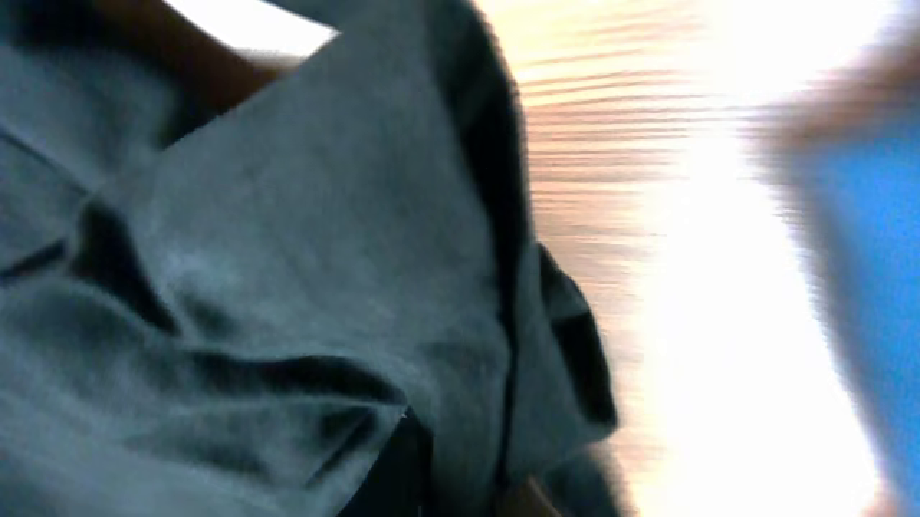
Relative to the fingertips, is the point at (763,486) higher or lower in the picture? Lower
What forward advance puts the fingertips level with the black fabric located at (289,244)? 4.5 cm
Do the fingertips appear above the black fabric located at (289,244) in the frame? No
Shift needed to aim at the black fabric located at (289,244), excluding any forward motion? Left 4.6 cm, then up 2.1 cm
